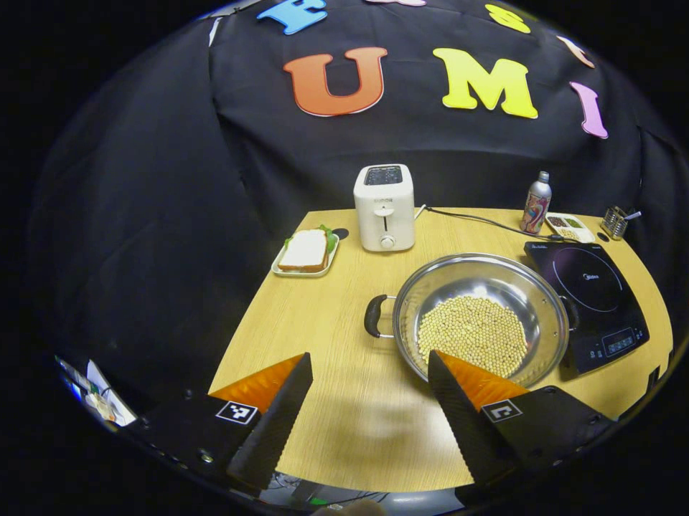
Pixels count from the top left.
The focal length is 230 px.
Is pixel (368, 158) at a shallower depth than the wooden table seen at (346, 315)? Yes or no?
No
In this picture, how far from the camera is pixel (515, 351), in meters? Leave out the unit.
0.241
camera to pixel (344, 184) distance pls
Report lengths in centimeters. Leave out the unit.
72.9
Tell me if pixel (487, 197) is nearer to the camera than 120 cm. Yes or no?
Yes
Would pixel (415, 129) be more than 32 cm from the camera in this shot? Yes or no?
Yes
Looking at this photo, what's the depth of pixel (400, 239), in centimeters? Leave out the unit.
48.3
